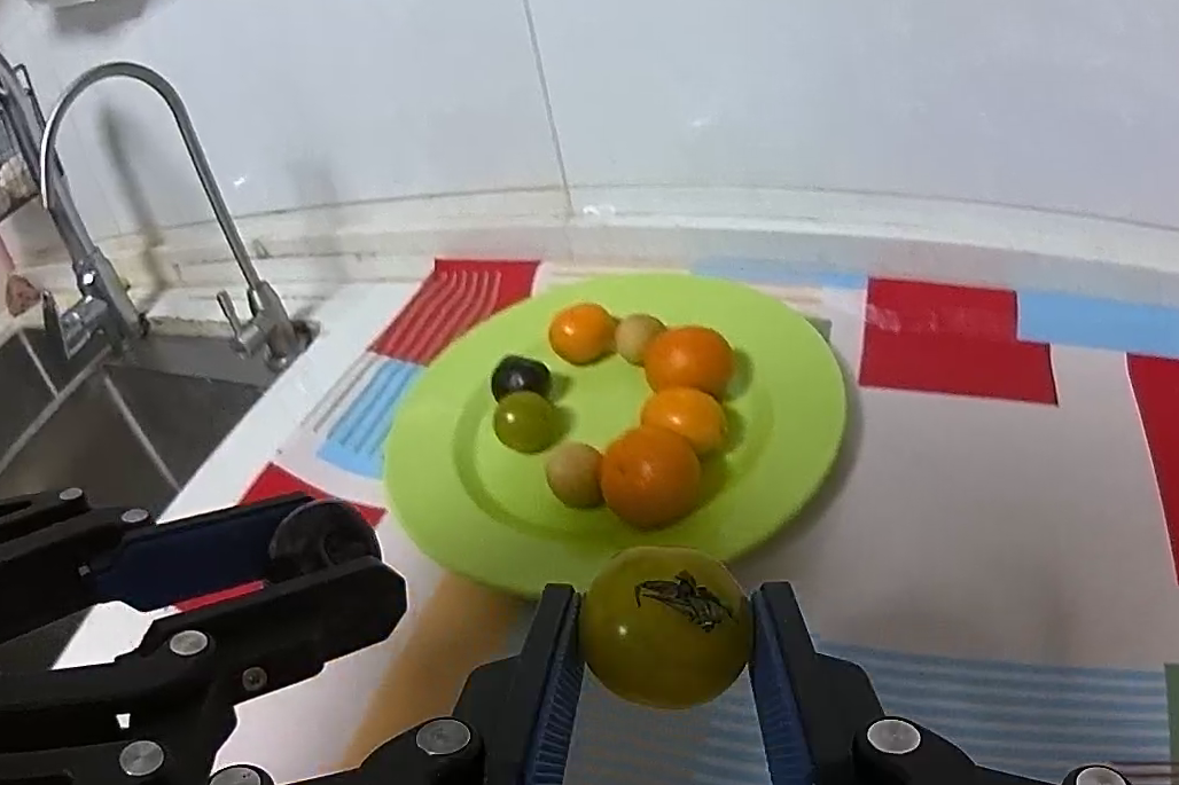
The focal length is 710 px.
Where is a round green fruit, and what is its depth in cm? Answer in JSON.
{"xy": [663, 627], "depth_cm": 10.3}
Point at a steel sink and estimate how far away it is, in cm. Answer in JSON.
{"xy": [59, 405], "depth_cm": 50.7}
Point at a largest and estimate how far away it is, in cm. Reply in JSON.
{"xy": [650, 478], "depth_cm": 26.7}
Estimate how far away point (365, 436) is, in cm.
35.7
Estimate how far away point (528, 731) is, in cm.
7.8
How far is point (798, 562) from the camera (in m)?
0.27
